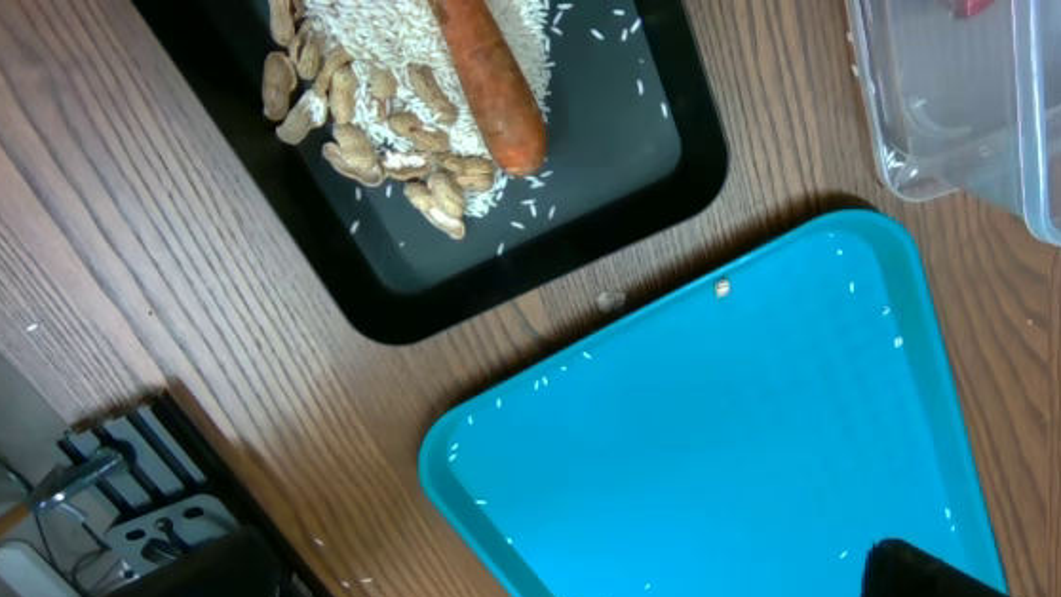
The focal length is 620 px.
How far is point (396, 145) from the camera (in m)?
0.276
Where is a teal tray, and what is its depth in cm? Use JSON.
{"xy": [672, 481], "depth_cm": 39.1}
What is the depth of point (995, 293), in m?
0.360
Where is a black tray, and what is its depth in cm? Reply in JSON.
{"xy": [637, 160], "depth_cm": 30.0}
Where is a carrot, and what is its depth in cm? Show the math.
Position in the image: (506, 115)
Edge pixels: (465, 93), (519, 70)
Apparent size = sqrt((519 - 465)**2 + (93 - 70)**2) = 59 px
Physical size ~ 2.4 cm
Distance from the camera = focal length * physical size / apparent size = 620 * 2.4 / 59 = 25.2 cm
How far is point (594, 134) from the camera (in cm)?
29.2
